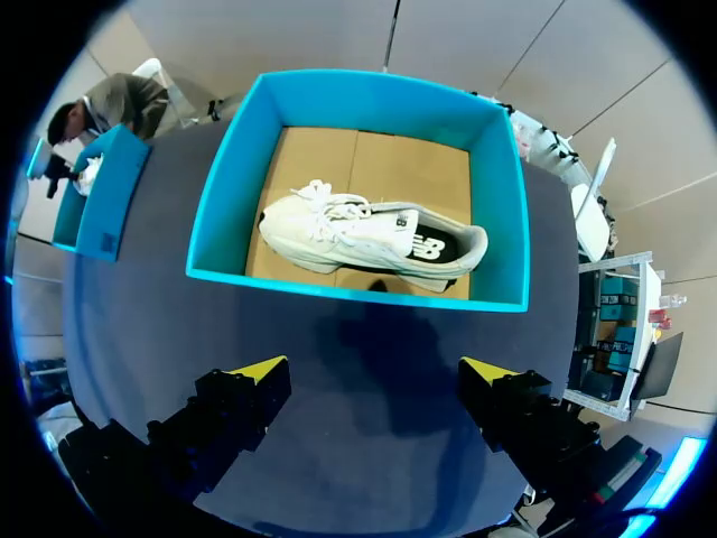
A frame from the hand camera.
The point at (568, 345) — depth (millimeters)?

approximately 374 mm

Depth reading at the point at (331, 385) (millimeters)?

approximately 327 mm

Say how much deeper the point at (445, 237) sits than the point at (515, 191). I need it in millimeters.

approximately 63 mm

